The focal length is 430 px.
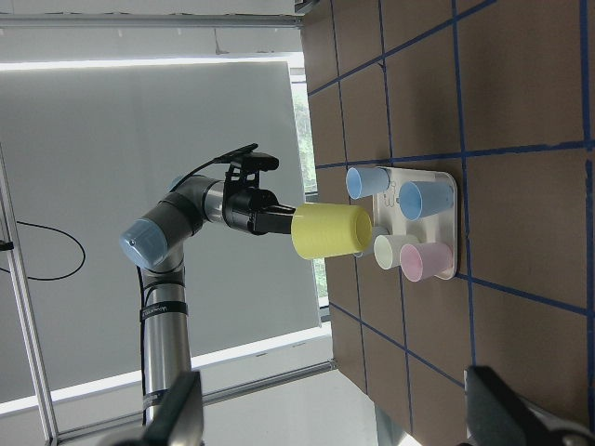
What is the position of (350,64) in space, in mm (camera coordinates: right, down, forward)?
(134, -420, 1143)

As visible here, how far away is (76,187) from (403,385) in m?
1.924

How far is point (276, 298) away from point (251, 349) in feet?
1.128

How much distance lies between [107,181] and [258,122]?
904 millimetres

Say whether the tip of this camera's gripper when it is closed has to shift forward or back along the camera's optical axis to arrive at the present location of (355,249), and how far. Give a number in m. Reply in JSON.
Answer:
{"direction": "forward", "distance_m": 0.475}

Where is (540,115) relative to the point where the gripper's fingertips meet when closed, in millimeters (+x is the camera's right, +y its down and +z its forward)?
(345, -217, 477)

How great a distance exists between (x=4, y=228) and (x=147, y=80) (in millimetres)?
1398

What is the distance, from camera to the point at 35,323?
1216 millimetres

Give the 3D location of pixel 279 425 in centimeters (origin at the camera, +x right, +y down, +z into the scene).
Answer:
(-12.7, 128.1, 273.8)

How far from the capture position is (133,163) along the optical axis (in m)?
2.339

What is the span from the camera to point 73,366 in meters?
2.341

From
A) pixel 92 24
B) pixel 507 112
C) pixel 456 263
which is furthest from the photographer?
pixel 92 24

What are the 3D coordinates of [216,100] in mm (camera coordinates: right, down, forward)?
(-472, -694, 2453)

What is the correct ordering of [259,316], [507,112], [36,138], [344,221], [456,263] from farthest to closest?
[259,316] → [36,138] → [456,263] → [507,112] → [344,221]

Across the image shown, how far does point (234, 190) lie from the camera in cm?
72.6

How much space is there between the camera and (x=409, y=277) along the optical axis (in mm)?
878

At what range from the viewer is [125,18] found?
4.016 ft

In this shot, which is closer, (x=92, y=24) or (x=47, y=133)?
(x=92, y=24)

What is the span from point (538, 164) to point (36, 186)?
2299 mm

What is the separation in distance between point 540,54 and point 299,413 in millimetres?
2629

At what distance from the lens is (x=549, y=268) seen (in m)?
0.663

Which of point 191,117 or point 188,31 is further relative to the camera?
point 191,117

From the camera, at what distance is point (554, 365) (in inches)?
26.75

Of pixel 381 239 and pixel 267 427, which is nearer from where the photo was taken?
pixel 381 239

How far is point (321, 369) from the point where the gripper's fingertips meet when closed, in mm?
1479

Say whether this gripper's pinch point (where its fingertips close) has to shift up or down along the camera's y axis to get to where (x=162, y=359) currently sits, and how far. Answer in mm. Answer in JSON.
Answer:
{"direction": "down", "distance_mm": 169}

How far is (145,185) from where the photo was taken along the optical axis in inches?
93.26
